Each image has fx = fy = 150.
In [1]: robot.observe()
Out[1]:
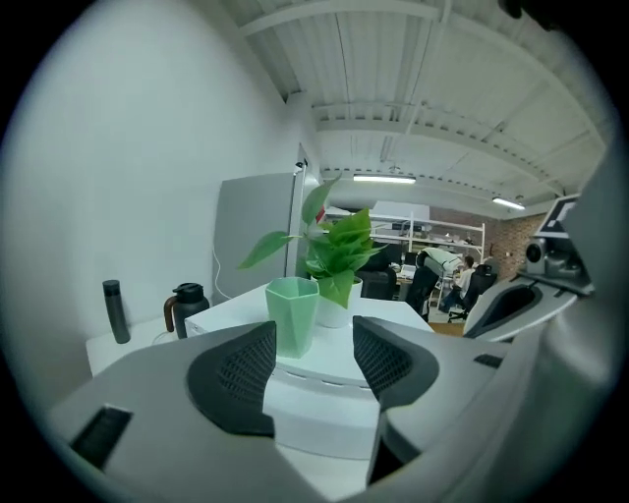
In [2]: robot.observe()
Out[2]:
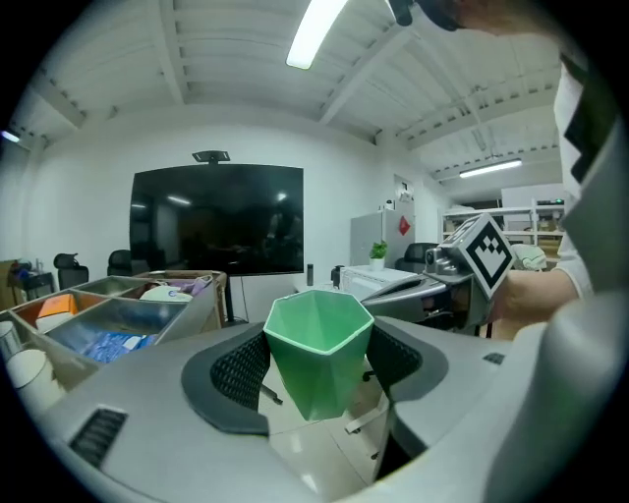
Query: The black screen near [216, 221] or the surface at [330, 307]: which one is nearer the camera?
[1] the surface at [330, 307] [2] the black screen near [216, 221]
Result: 1
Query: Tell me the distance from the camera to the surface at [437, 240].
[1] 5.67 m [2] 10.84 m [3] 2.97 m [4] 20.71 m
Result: 3
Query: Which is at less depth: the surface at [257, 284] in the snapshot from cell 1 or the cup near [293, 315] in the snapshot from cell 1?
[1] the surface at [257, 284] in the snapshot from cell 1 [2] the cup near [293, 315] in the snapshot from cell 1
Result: 2
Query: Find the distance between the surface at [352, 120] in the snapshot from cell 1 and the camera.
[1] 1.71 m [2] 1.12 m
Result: 1
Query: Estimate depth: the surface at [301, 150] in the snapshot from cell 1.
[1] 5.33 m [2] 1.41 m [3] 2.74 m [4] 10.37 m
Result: 2
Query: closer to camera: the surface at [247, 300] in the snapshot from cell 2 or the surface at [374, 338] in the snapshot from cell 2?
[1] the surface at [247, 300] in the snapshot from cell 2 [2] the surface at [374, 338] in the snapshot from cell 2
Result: 2
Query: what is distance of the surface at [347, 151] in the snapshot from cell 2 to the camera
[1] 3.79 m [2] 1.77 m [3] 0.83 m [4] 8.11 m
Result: 2
